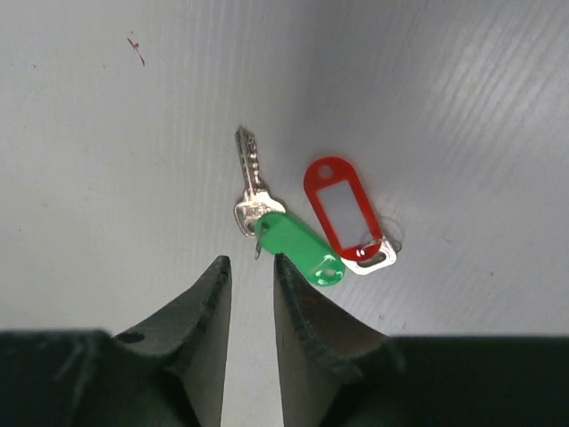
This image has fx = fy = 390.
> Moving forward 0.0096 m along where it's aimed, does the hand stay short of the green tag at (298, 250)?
yes
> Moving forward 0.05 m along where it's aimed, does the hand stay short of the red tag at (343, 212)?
no
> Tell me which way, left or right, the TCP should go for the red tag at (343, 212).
right
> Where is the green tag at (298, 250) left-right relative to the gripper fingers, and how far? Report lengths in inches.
right 0.9 in
